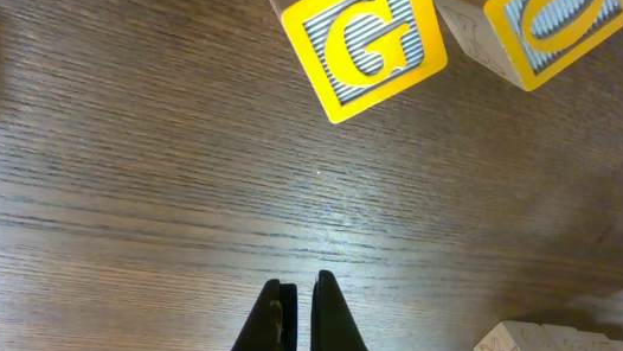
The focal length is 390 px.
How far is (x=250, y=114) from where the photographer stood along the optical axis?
0.122 meters

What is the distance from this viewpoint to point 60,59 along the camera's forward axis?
101mm

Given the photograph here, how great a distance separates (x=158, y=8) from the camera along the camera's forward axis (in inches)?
3.88

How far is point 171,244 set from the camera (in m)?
0.147

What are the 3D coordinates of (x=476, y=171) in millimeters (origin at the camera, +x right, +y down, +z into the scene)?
(65, -2, 155)

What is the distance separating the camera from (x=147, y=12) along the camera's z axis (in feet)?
0.323

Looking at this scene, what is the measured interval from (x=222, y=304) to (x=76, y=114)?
0.337 feet

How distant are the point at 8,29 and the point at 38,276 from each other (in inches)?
3.79

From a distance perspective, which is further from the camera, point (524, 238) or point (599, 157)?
point (524, 238)

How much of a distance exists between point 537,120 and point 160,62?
0.133 metres

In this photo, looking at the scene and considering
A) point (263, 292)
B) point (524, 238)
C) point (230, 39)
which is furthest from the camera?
point (524, 238)

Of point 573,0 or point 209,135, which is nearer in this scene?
point 573,0

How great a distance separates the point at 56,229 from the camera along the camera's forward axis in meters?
0.133

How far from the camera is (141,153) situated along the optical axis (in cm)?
12.2

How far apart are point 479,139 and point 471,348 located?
0.499 ft

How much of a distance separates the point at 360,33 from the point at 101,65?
0.073m

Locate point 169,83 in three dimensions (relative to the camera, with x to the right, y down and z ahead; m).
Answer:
(-0.042, -0.027, 0.111)

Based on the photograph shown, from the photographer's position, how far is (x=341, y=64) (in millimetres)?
85

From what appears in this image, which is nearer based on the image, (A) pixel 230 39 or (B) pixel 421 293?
(A) pixel 230 39

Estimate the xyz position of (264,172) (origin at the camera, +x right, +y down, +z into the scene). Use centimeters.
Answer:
(-1.7, -0.1, 13.6)

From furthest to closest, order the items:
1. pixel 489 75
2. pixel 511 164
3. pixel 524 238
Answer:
pixel 524 238
pixel 511 164
pixel 489 75

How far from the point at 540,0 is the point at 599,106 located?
0.278 feet

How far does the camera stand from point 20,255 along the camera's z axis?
136 mm
